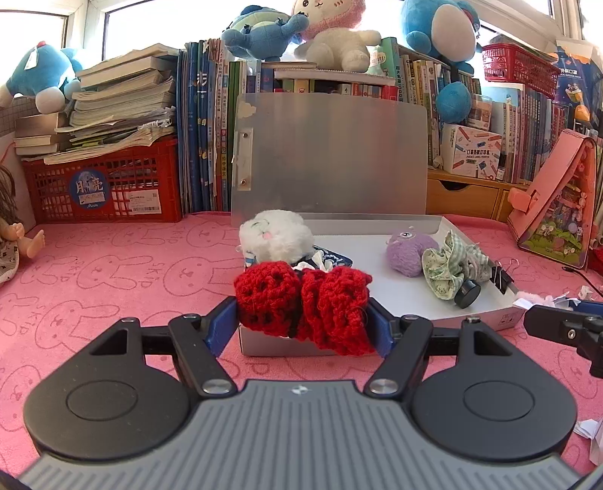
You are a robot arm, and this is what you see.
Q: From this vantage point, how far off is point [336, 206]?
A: 44.7 centimeters
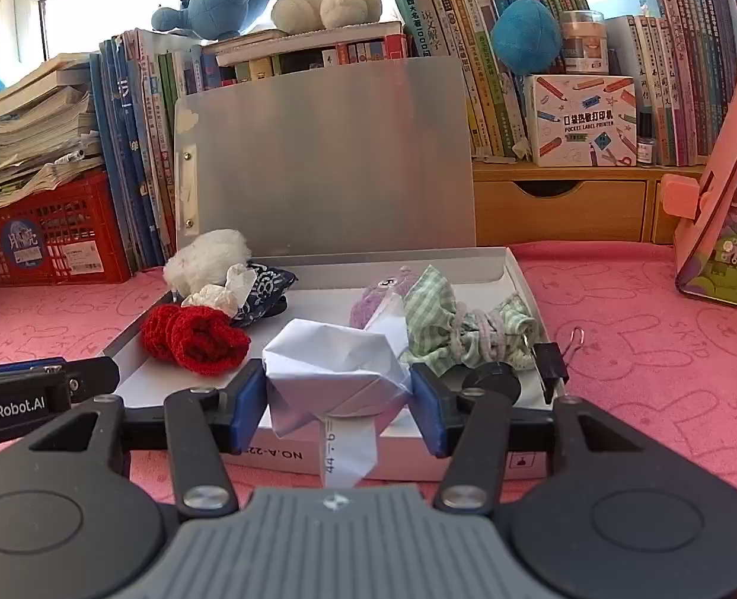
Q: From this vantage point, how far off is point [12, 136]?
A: 41.7 centimeters
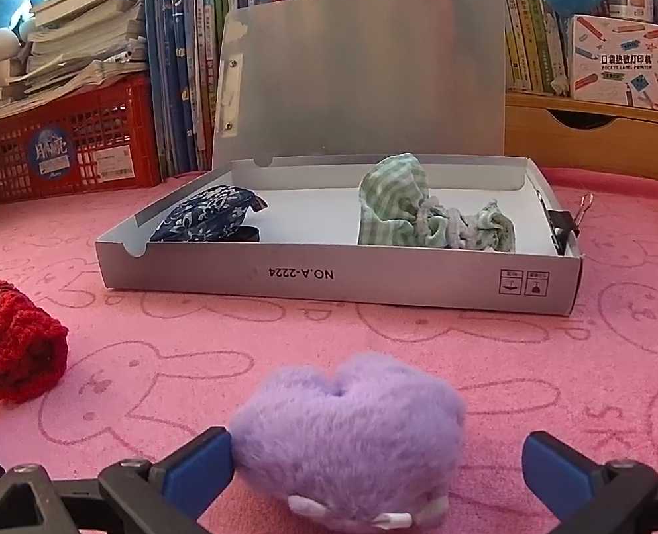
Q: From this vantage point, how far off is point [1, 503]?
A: 6.9 centimeters
